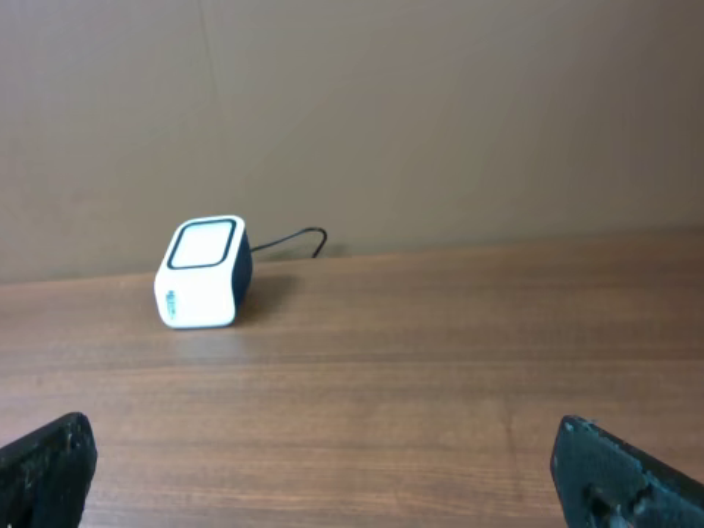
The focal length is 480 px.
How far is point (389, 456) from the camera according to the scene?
32.7 centimetres

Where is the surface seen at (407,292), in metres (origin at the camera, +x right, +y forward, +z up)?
(0.060, 0.531, -0.032)

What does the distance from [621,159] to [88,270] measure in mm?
742

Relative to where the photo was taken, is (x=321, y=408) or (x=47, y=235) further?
(x=47, y=235)

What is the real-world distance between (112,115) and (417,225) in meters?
0.422

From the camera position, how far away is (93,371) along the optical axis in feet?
1.521

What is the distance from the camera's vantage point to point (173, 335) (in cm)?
51.0

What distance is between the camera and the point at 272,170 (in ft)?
2.015

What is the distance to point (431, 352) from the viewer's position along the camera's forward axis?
0.428 m

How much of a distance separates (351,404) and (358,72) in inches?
14.81

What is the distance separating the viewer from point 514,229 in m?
0.621

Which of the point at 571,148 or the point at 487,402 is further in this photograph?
the point at 571,148

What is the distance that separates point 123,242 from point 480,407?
1.819 ft

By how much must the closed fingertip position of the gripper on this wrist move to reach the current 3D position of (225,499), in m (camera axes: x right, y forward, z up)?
(-0.078, 0.215, -0.121)

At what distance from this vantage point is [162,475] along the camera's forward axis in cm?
33.2

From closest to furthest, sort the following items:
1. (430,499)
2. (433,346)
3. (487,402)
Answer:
(430,499) < (487,402) < (433,346)

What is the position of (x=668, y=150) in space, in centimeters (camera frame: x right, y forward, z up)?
(36.0, 56.1, 13.0)

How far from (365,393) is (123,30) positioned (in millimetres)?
507

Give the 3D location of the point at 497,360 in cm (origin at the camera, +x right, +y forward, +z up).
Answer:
(12.2, 40.7, -8.1)

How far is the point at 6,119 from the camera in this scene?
61.1 centimetres

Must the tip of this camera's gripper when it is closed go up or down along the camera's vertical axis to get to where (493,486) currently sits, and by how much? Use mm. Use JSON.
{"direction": "down", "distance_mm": 102}

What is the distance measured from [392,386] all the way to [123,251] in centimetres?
48.8

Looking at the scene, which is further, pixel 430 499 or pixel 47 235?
pixel 47 235

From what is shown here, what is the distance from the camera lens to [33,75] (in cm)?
58.2

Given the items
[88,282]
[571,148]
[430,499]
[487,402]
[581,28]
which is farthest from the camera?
[88,282]

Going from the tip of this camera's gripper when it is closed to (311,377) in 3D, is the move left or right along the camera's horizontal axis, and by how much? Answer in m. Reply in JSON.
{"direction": "left", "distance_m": 0.030}

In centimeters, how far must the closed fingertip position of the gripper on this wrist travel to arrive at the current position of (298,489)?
24.6
